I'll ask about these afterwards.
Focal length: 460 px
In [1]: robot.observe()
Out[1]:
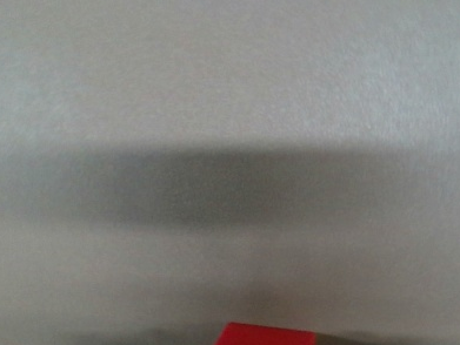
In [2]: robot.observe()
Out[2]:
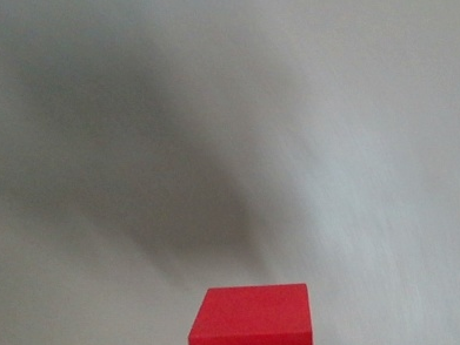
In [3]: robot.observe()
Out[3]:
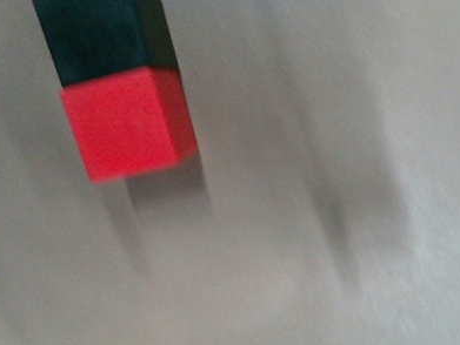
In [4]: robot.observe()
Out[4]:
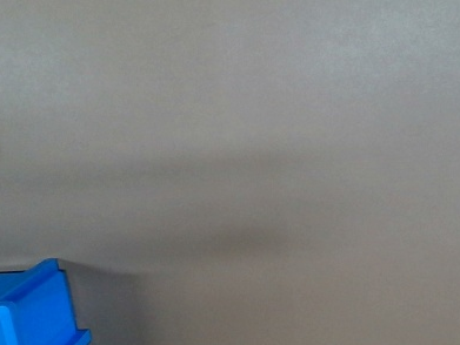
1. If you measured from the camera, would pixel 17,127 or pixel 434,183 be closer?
Pixel 434,183
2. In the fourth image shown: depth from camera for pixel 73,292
~68.9cm
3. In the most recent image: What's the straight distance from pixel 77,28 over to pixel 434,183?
~49.1cm
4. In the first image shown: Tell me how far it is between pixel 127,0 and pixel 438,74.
~11.1cm
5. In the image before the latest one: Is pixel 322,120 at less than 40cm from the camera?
Yes
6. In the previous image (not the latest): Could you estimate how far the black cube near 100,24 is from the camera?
~16.1cm
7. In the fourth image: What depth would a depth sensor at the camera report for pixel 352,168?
~57.3cm
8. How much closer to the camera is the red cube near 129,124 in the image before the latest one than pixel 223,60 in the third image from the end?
4.5cm
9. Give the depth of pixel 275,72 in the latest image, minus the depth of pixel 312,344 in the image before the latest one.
36.6cm
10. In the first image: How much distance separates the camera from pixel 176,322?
~17.7cm
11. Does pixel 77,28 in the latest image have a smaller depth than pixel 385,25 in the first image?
No
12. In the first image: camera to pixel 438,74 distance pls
~14.7cm
